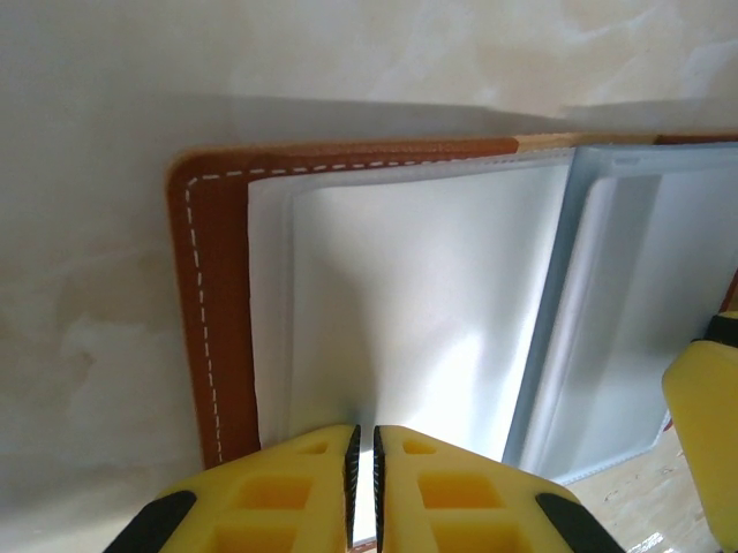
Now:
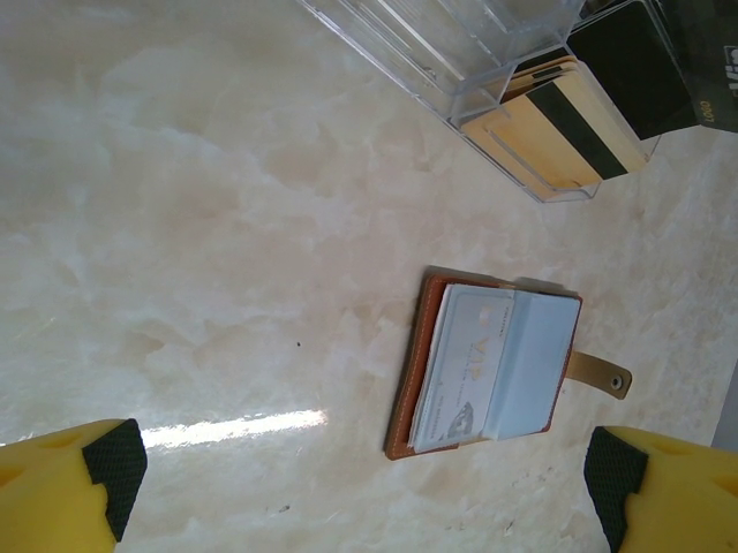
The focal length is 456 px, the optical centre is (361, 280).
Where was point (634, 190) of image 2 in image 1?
out of view
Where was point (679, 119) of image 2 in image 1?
out of view
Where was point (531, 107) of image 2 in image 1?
out of view
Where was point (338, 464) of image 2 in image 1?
out of view
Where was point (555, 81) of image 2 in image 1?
out of view
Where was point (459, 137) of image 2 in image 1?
out of view
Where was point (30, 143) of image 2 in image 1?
out of view
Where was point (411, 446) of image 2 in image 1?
out of view
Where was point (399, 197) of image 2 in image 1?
out of view
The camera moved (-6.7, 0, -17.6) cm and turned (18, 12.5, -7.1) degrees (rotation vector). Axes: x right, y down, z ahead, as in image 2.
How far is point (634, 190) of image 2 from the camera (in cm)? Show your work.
Match in image 1: out of view, so can't triangulate
Depth ≈ 34.6 cm
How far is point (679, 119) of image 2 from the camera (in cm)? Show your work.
Match in image 1: out of view, so can't triangulate
Depth ≈ 20.6 cm
